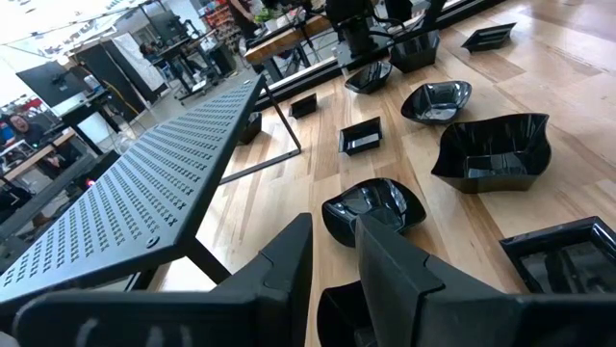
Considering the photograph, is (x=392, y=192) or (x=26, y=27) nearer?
(x=392, y=192)

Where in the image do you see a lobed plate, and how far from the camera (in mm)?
(375, 208), 297 mm

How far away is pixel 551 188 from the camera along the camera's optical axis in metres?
0.26

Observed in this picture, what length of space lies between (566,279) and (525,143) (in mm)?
133

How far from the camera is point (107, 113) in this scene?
3.58 metres

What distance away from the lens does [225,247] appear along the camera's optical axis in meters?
0.41

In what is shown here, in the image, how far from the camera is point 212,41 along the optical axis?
13.422 ft

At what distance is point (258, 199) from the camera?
18.31 inches

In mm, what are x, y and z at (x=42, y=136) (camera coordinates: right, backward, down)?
(-2821, -3247, -423)

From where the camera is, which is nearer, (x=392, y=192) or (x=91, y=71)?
(x=392, y=192)

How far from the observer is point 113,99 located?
3.65 meters

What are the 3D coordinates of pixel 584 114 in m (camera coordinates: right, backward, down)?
(0.273, -0.307, -0.062)

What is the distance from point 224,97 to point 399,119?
0.830ft

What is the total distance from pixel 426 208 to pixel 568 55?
0.30 m

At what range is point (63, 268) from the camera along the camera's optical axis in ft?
0.75

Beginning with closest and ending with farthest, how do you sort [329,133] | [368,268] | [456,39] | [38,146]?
[368,268], [329,133], [456,39], [38,146]

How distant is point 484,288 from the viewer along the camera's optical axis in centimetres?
6.1

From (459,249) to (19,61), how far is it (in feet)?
15.49
